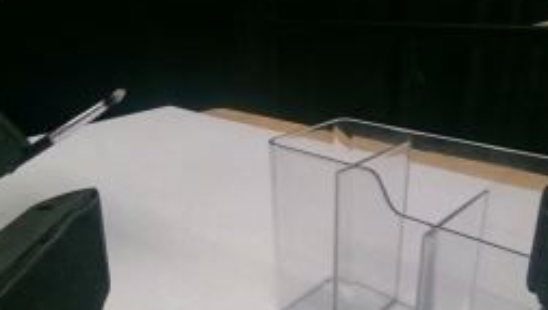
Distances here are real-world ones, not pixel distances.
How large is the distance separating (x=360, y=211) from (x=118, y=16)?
122.3cm

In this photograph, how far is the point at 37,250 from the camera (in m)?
0.068

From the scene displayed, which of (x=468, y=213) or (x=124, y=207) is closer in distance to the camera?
(x=468, y=213)

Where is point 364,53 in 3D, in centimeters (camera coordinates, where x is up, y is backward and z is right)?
(35.3, -165.4, 31.7)

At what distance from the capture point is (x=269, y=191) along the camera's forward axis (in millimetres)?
426

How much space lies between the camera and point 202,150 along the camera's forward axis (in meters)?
0.544

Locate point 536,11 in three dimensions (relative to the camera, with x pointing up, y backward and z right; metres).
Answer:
(0.540, -1.790, 0.991)

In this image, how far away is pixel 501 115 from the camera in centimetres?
202.8

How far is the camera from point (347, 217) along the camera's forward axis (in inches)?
7.82

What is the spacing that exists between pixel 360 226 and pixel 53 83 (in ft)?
3.633

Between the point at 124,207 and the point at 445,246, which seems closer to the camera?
the point at 445,246

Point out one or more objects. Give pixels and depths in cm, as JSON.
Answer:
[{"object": "organizer", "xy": [425, 274], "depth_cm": 17.6}]

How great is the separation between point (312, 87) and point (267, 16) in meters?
0.312

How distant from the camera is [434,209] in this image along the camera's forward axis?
23.1 cm

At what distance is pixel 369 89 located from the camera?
1.689 meters

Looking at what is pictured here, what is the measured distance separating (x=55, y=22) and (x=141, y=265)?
98.7cm

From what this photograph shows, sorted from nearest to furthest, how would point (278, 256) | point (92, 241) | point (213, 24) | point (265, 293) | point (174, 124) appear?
point (92, 241)
point (278, 256)
point (265, 293)
point (174, 124)
point (213, 24)

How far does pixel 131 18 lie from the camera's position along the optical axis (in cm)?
129.8
